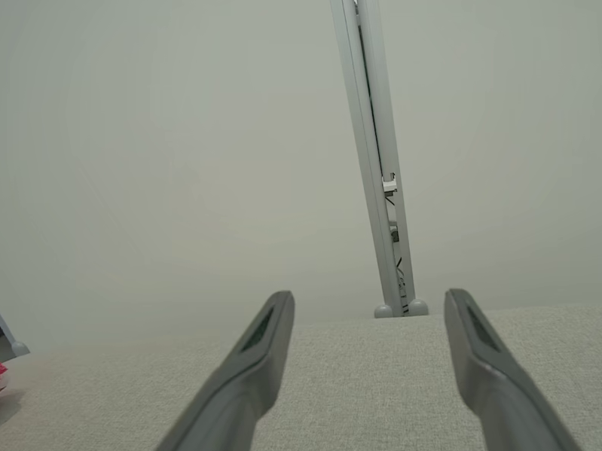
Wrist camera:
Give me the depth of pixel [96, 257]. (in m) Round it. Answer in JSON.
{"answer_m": 0.90}
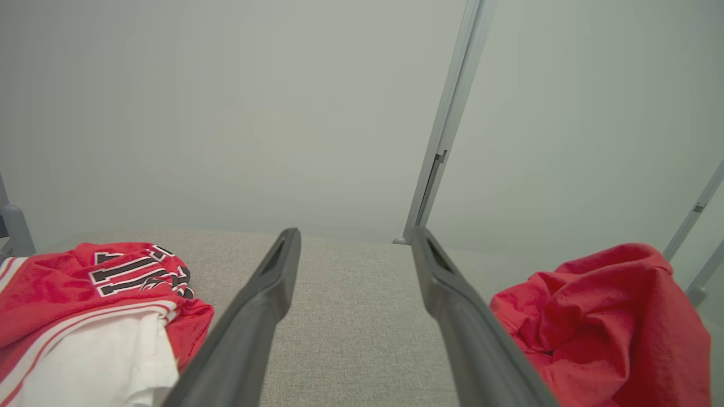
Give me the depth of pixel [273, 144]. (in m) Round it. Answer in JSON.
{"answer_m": 0.64}
